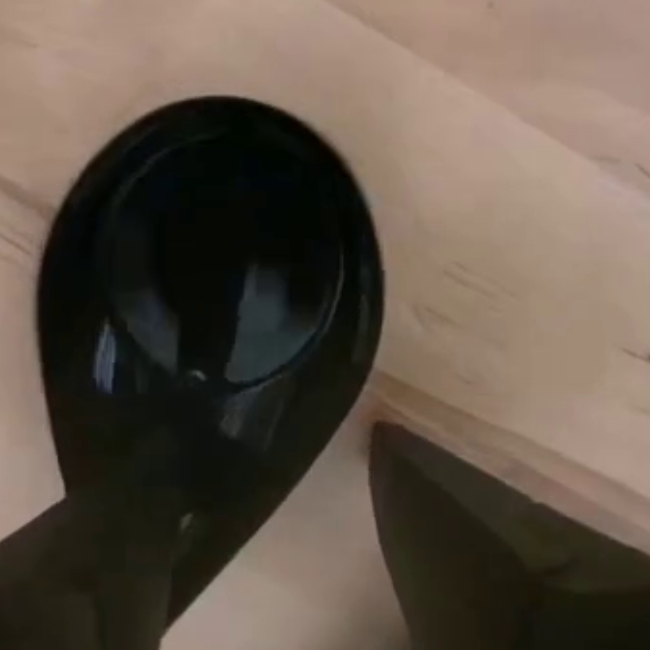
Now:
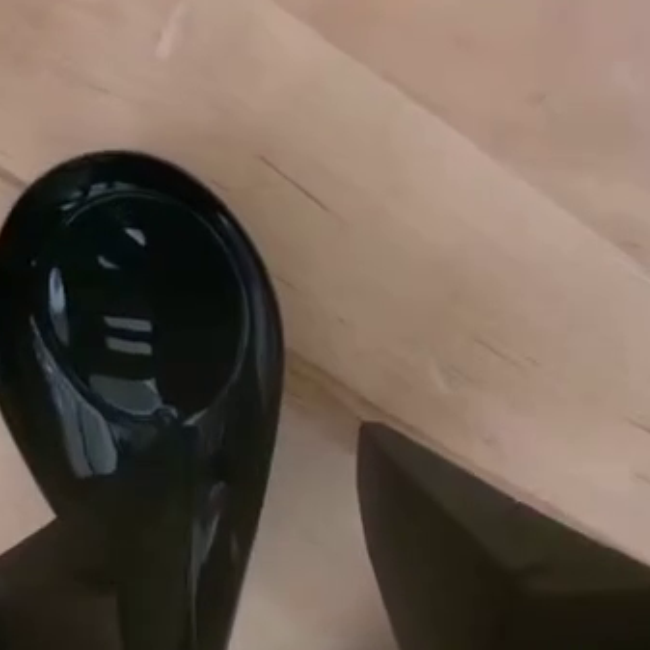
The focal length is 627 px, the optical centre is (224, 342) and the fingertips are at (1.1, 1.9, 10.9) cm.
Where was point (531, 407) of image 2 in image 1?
[513, 343]
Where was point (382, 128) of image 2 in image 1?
[324, 52]
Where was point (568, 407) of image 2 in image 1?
[552, 340]
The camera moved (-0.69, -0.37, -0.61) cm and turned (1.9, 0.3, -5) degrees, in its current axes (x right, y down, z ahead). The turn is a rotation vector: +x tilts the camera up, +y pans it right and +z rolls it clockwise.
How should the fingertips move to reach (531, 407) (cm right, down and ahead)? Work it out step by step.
In image 1: (513, 343)
Lens distortion: small
With the camera's turn undone = (513, 343) rotated by (-1.9, -0.3, 5) degrees = (507, 389)
Disparity in x = 507 − 531 = -24 px
Pixels from centre = 507 − 224 = 283 px
Depth = (focal length × move right − pixels from centre × move ahead) / disparity = (627 × (-0.69) − 283 × (-0.61)) / (-24) = (-432.63 − (-172.63)) / (-24) = -260 / (-24) = 10.8 cm
Right of the camera = (x − centre x) × depth / focal length = (531 − 224) × 10.8 / 627 = 5.3 cm
Down from the camera = (y − centre y) × depth / focal length = (407 − 342) × 10.8 / 627 = 1.1 cm
From the fingertips = (right, down, depth) − fingertips = (5.3, 1.1, 10.8) − (1.1, 1.9, 10.9) = (4.2, -0.8, -0.1) cm
Between the fingers? maybe
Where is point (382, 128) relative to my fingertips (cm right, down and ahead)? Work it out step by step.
In image 1: (324, 52)
Lens distortion: small
With the camera's turn undone = (324, 52) rotated by (-1.9, -0.3, 5) degrees = (343, 87)
Disparity in y = 87 − 128 = -41 px
Pixels from centre = 87 − 342 = -255 px
Depth = (focal length × move down − pixels from centre × move ahead) / disparity = (627 × (-0.37) − (-255) × (-0.61)) / (-41) = (-231.99 − 155.55) / (-41) = -387.54 / (-41) = 9.5 cm
Right of the camera = (x − centre x) × depth / focal length = (382 − 224) × 9.5 / 627 = 2.4 cm
Down from the camera = (y − centre y) × depth / focal length = (128 − 342) × 9.5 / 627 = -3.2 cm
From the fingertips = (right, down, depth) − fingertips = (2.4, -3.2, 9.5) − (1.1, 1.9, 10.9) = (1.3, -5.1, -1.4) cm
Between the fingers? no
